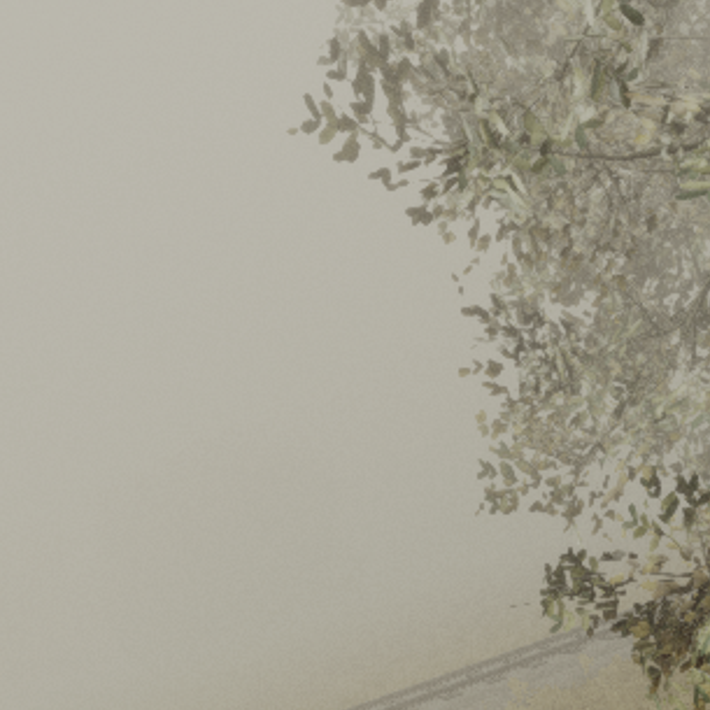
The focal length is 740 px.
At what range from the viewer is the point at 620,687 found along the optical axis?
1266 cm

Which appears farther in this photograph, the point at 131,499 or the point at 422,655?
the point at 131,499

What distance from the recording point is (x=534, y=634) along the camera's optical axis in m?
21.7

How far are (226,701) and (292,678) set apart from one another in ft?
10.8

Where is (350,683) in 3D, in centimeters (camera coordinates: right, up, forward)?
(-7, -1064, 2339)

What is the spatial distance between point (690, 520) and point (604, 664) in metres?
11.1

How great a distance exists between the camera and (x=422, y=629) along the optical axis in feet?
109

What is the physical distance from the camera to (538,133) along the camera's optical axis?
193 inches

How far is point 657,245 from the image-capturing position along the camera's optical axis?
10.4 metres

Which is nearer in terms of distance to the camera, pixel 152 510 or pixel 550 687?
pixel 550 687

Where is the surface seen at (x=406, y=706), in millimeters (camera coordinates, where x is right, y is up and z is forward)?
(1200, -8098, 16355)

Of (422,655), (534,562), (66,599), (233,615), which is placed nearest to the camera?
(422,655)

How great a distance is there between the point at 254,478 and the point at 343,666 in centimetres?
3307

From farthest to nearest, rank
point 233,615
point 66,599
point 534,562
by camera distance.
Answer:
point 66,599, point 233,615, point 534,562

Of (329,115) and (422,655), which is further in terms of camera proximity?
(422,655)

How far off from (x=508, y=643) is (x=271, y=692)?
9.68 metres
